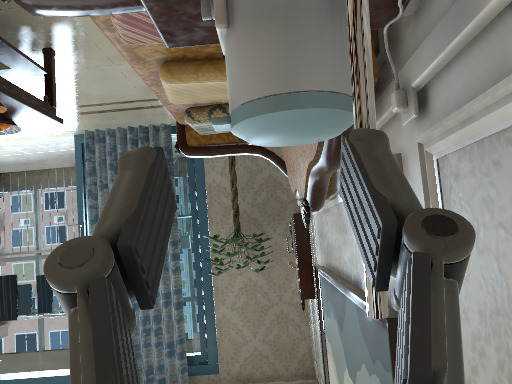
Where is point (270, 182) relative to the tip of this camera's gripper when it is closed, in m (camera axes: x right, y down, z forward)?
(0.143, -0.094, 4.363)

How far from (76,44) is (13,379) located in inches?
135.52

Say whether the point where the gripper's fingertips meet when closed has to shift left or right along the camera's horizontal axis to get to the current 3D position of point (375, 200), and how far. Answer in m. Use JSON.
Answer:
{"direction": "right", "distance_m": 0.029}

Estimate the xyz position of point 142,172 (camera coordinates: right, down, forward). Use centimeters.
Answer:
(-3.2, -0.5, 12.7)

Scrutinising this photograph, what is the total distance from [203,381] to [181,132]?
258.8 centimetres

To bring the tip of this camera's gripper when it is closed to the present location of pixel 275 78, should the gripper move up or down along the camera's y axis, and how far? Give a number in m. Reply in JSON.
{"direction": "up", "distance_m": 0.150}

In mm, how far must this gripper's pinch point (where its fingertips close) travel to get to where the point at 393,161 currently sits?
40

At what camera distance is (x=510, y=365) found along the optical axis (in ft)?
2.00

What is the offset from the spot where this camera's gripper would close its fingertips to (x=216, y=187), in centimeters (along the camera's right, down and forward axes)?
(-39.2, -4.5, 437.6)

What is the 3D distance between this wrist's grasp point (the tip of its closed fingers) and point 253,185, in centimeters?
436.6

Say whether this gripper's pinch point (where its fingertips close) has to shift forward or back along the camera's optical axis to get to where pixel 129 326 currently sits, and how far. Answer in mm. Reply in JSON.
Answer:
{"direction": "back", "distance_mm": 24}

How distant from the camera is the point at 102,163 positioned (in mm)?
4466

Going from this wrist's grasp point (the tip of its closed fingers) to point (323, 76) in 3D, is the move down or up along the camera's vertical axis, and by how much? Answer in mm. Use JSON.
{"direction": "up", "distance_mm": 153}

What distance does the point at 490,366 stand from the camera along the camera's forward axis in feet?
2.19

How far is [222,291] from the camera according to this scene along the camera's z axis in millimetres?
4418

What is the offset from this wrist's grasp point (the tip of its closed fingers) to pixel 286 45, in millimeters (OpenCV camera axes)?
(40, -193, 463)

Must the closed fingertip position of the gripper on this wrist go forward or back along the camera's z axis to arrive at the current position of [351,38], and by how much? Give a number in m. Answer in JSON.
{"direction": "forward", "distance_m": 0.026}

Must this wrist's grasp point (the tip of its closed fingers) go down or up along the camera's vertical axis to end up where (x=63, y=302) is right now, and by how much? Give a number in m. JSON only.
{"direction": "down", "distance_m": 0.024}

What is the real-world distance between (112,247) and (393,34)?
1.03 meters

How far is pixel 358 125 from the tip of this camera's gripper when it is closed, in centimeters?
5.2
